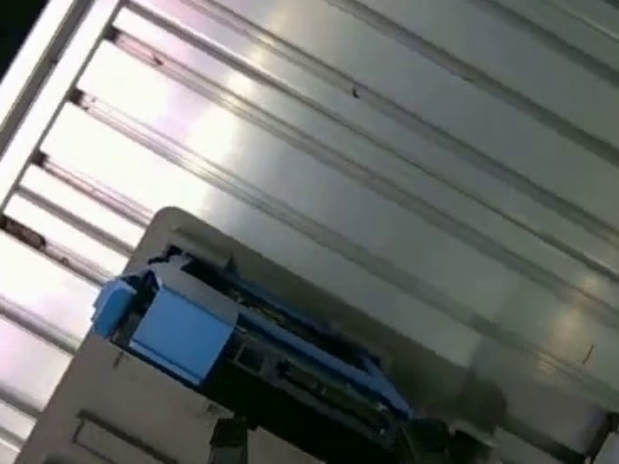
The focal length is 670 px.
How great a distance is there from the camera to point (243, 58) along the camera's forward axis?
366 mm

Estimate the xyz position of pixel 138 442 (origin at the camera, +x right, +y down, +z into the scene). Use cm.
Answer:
(-9.0, 11.1, 35.4)

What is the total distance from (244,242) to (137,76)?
11.0cm

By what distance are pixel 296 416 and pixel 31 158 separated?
0.231m

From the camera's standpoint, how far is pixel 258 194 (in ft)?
1.213

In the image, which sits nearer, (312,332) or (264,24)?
(312,332)

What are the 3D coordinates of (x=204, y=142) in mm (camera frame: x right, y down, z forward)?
(-58, -50, 366)

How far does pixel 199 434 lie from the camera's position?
1.173ft

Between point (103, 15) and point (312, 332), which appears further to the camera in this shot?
point (103, 15)

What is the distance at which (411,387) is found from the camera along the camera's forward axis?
0.369m

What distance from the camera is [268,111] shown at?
0.368 metres

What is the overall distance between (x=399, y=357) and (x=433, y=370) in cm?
2.0

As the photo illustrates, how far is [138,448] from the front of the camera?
1.151 ft

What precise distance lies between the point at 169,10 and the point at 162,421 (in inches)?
8.78

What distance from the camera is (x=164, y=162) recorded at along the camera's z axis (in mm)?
364

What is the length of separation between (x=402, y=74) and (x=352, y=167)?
5.9 cm

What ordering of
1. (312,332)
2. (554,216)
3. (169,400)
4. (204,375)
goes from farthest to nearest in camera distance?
(554,216)
(169,400)
(312,332)
(204,375)

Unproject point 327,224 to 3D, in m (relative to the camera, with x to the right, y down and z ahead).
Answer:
(0.009, -0.004, 0.371)

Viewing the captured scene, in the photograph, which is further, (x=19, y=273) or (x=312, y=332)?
(x=19, y=273)

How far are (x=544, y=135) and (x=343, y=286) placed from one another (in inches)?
5.55

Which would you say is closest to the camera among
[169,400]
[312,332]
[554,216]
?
[312,332]

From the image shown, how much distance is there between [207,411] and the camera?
0.354m

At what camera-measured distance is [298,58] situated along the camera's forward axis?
370 millimetres
